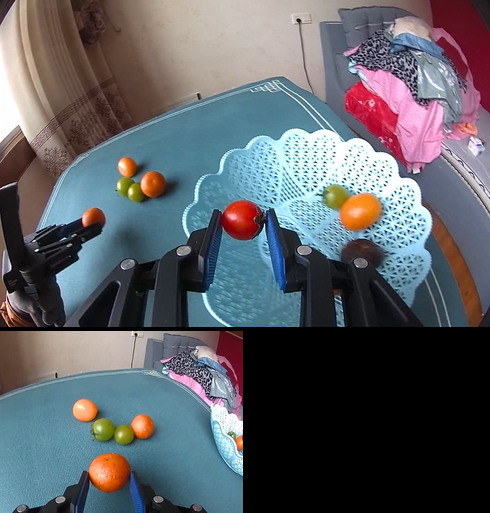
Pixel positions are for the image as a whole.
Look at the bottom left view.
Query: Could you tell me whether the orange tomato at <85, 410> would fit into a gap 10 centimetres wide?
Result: Yes
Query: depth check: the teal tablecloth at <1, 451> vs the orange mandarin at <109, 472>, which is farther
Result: The teal tablecloth
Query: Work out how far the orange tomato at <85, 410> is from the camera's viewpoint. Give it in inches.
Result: 8.2 inches
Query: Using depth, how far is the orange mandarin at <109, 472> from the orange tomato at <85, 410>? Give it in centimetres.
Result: 13.2 centimetres
